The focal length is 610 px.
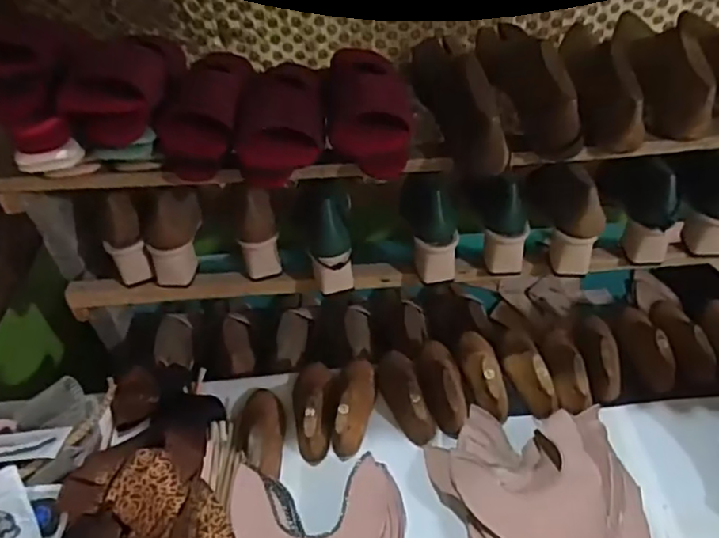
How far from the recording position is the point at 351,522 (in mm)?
663

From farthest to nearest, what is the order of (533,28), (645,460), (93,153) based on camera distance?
1. (533,28)
2. (645,460)
3. (93,153)

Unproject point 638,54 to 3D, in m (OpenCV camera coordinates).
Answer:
(0.314, -0.241, 0.692)

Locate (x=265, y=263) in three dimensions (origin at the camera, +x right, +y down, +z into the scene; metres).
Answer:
(-0.123, -0.007, 0.805)

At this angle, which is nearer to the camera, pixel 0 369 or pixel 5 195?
pixel 5 195

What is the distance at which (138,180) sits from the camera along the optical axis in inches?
26.95

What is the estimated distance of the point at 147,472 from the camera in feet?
2.226

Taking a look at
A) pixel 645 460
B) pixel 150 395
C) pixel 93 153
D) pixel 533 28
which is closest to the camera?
pixel 93 153

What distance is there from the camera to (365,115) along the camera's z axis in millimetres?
634

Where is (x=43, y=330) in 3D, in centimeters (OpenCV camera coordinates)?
(-59.7, 11.6, 116.0)

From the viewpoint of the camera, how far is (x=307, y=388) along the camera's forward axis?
0.802 m

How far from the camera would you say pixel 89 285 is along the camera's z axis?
847mm

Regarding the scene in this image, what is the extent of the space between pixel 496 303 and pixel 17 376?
84.3cm

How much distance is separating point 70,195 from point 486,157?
56.6 cm

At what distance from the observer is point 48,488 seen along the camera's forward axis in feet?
2.279

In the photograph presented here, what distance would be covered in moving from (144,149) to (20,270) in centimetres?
55.4

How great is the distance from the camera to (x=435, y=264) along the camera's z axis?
78.7 cm

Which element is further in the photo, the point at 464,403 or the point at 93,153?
the point at 464,403

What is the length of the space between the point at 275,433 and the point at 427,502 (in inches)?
8.14

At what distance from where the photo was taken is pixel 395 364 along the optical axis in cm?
83.8

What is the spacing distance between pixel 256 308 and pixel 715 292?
2.684 feet

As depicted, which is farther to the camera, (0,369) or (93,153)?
(0,369)

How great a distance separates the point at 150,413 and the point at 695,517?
0.678 meters
